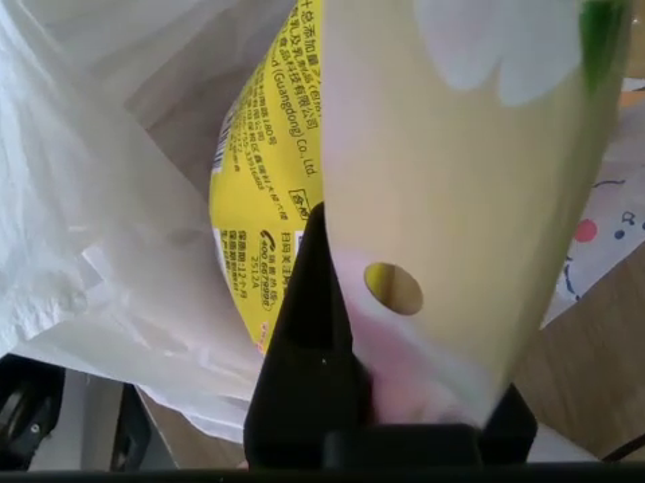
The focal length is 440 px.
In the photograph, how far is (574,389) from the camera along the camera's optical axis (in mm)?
255

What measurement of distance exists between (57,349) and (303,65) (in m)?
0.122

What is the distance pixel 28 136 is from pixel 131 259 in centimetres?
5.6

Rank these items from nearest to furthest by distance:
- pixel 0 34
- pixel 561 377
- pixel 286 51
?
pixel 286 51 → pixel 0 34 → pixel 561 377

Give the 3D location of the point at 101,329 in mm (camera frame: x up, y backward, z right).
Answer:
(-30, -148, -75)

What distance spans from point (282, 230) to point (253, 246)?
0.049 feet

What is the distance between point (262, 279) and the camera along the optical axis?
137 millimetres

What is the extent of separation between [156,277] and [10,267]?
0.045 metres

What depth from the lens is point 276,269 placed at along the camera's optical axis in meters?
0.133

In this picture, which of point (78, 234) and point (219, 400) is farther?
point (219, 400)

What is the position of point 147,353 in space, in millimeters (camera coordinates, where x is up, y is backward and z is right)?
(-41, -161, -65)

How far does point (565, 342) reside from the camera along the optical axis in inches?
10.10

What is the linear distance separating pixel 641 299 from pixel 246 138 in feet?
0.867

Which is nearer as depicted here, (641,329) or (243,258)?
(243,258)

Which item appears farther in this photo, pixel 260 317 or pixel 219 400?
pixel 219 400

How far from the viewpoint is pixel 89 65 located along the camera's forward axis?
17.2 centimetres

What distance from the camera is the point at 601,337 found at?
260 mm

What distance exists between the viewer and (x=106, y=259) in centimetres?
14.3

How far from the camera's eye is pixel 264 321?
5.56 inches

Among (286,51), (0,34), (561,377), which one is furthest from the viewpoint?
(561,377)

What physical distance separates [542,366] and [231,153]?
21.9 centimetres

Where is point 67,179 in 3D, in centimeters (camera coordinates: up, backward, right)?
(2.1, -14.7, -8.7)

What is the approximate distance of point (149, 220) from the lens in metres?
0.162
